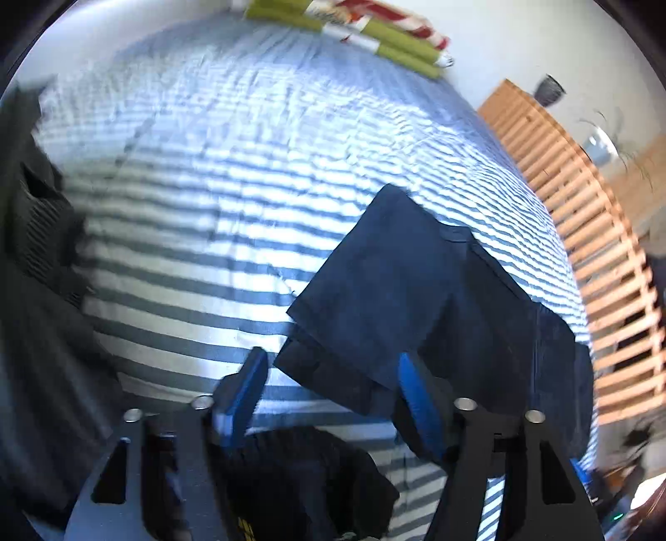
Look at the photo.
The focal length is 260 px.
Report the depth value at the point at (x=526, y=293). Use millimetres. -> about 315 millimetres
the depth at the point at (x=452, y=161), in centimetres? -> about 39.9 centimetres
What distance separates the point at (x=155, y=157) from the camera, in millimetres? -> about 188 millimetres
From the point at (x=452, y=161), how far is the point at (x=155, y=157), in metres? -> about 0.460 metres
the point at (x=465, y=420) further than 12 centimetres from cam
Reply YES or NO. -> NO
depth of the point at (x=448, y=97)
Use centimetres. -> about 78.0 centimetres
